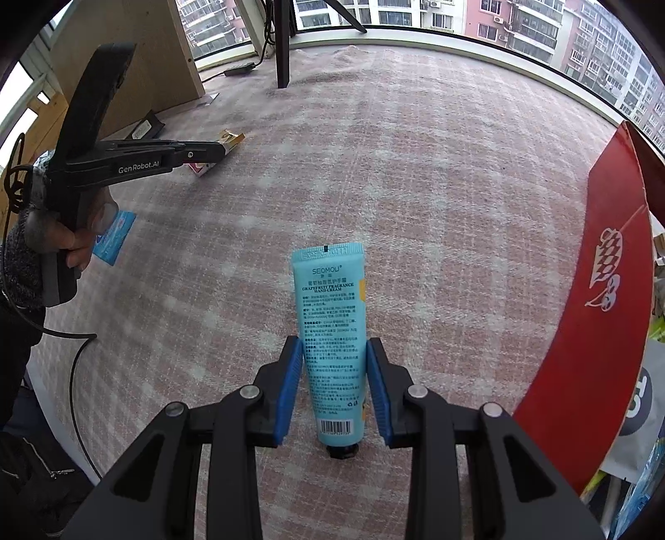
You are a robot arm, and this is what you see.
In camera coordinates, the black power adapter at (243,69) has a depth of 28.3 cm.
